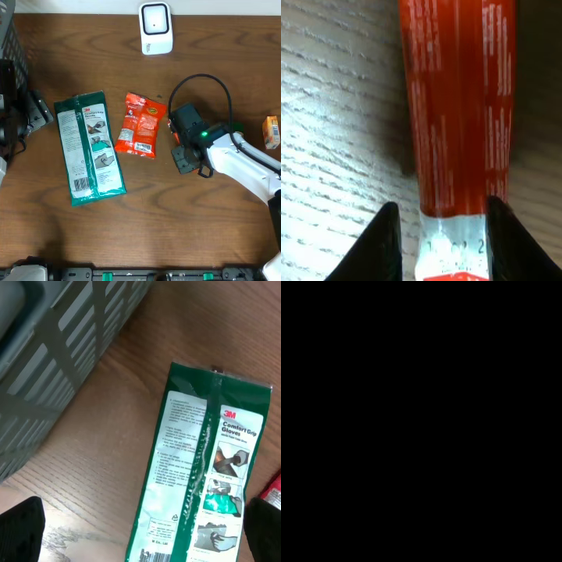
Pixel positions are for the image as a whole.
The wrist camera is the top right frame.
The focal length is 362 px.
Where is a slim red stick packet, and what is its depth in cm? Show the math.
Position in the image: (458, 57)
Edges: (408, 101), (512, 97)
Size in pixels = sqrt((512 - 408)^2 + (101 - 97)^2) = 104 px
Real size ≈ 2.7 cm
Distance from the camera = focal length * real size / size in pixels = 362 * 2.7 / 104 = 9.4 cm
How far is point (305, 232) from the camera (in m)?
0.11
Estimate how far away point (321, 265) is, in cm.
11.7
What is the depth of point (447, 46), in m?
0.09
